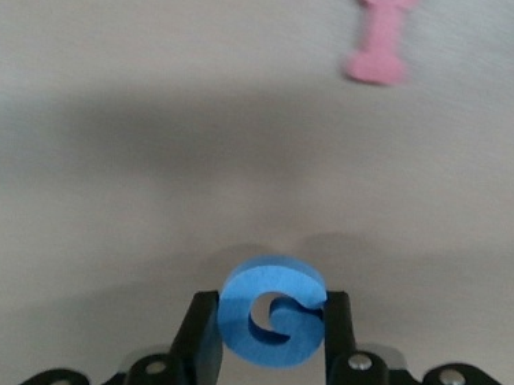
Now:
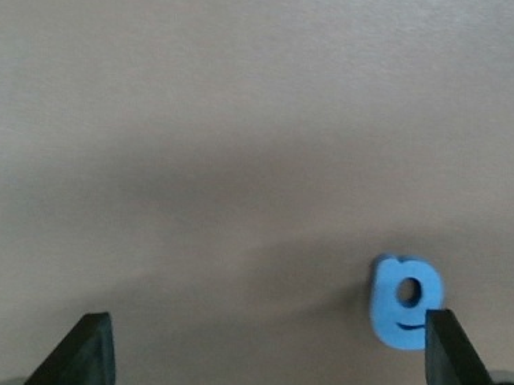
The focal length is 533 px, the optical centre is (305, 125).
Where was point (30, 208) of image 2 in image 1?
out of view
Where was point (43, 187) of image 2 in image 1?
out of view
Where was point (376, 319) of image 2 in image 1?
out of view
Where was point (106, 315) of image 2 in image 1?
on the gripper
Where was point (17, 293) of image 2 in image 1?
out of view
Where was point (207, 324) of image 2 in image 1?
out of view
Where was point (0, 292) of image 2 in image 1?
out of view
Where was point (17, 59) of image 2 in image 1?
out of view
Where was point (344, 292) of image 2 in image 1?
out of view
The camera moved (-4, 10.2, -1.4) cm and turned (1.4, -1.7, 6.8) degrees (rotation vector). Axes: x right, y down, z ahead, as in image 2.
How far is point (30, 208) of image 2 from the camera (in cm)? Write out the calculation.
Match in image 1: out of view, so can't triangulate
Estimated depth ≈ 19.4 cm
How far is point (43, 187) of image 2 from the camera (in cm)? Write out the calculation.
Match in image 1: out of view, so can't triangulate
Estimated depth ≈ 19.3 cm
